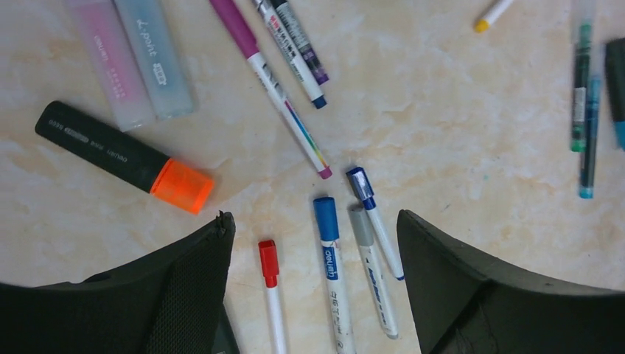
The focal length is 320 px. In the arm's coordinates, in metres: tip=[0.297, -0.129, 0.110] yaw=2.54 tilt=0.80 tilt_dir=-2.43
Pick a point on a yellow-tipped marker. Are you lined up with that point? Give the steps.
Yellow-tipped marker: pixel (487, 20)
Spot straight below the gripper: (286, 190)
Offset right in the picture ≈ 0.158 m
Offset up in the picture ≈ 0.133 m
Picture right, in the arm's axes = (cos(yaw), sin(yaw)) = (cos(2.54), sin(2.54)) = (-0.824, 0.566)
Picture up, in the arm's axes = (-sin(yaw), cos(yaw)) = (-0.566, -0.824)
Move = offset right * picture right + offset up * picture up = 0.158 * (-0.824, 0.566) + 0.133 * (-0.566, -0.824) = (-0.205, -0.020) m
New position = tip + move = (0.297, -0.129) + (-0.205, -0.020) = (0.092, -0.149) m
Length of the move = sqrt((-0.205)^2 + (-0.020)^2) = 0.206 m
Lined up (within 0.02 m)? 0.206 >= 0.02, so no
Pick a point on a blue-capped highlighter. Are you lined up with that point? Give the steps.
Blue-capped highlighter: pixel (357, 176)
Spot straight below the gripper: (286, 190)
Offset right in the picture ≈ 0.051 m
Offset up in the picture ≈ 0.011 m
Picture right, in the arm's axes = (cos(yaw), sin(yaw)) = (cos(2.54), sin(2.54)) = (-0.824, 0.566)
Picture up, in the arm's axes = (-sin(yaw), cos(yaw)) = (-0.566, -0.824)
Move = offset right * picture right + offset up * picture up = 0.051 * (-0.824, 0.566) + 0.011 * (-0.566, -0.824) = (-0.048, 0.020) m
New position = tip + move = (0.297, -0.129) + (-0.048, 0.020) = (0.249, -0.109) m
Length of the move = sqrt((-0.048)^2 + 0.020^2) = 0.052 m
Lined up (within 0.02 m)? 0.052 >= 0.02, so no
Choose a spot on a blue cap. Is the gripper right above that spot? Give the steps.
Blue cap: pixel (324, 206)
Spot straight below the gripper: (286, 190)
Offset right in the picture ≈ 0.026 m
Offset up in the picture ≈ -0.011 m
Picture right, in the arm's axes = (cos(yaw), sin(yaw)) = (cos(2.54), sin(2.54)) = (-0.824, 0.566)
Picture up, in the arm's axes = (-sin(yaw), cos(yaw)) = (-0.566, -0.824)
Move = offset right * picture right + offset up * picture up = 0.026 * (-0.824, 0.566) + (-0.011) * (-0.566, -0.824) = (-0.015, 0.024) m
New position = tip + move = (0.297, -0.129) + (-0.015, 0.024) = (0.282, -0.105) m
Length of the move = sqrt((-0.015)^2 + 0.024^2) = 0.028 m
Lined up (within 0.02 m)? 0.028 >= 0.02, so no
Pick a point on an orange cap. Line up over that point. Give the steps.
Orange cap: pixel (180, 187)
Spot straight below the gripper: (286, 190)
Offset right in the picture ≈ -0.071 m
Offset up in the picture ≈ 0.007 m
Picture right, in the arm's axes = (cos(yaw), sin(yaw)) = (cos(2.54), sin(2.54)) = (-0.824, 0.566)
Picture up, in the arm's axes = (-sin(yaw), cos(yaw)) = (-0.566, -0.824)
Move = offset right * picture right + offset up * picture up = -0.071 * (-0.824, 0.566) + 0.007 * (-0.566, -0.824) = (0.055, -0.046) m
New position = tip + move = (0.297, -0.129) + (0.055, -0.046) = (0.352, -0.175) m
Length of the move = sqrt(0.055^2 + (-0.046)^2) = 0.072 m
Lined up before the move (within 0.02 m)? 0.072 >= 0.02, so no
